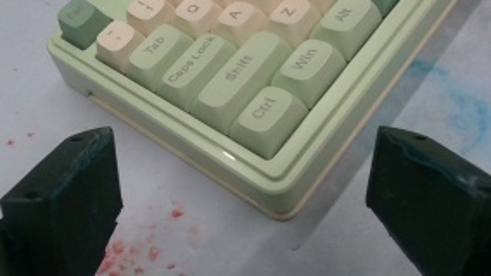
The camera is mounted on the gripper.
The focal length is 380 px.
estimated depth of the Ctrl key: 0.12 meters
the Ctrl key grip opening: 0.02 meters
